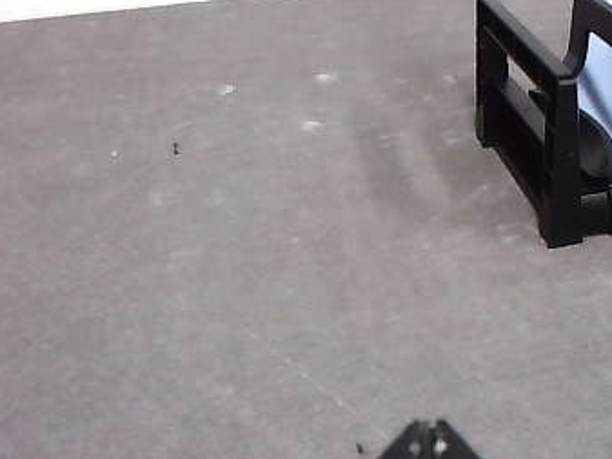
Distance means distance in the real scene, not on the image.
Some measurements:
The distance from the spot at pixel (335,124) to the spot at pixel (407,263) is fifteen centimetres.
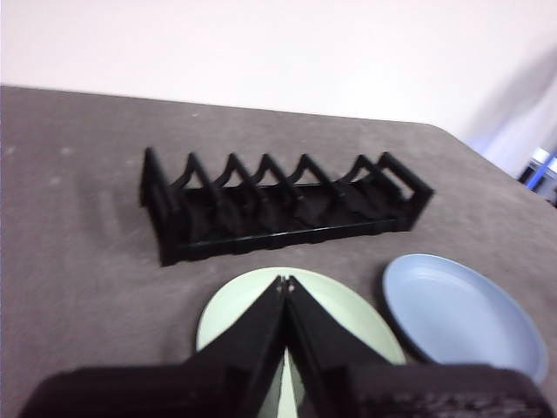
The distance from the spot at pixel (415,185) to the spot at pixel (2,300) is fifty-three centimetres.
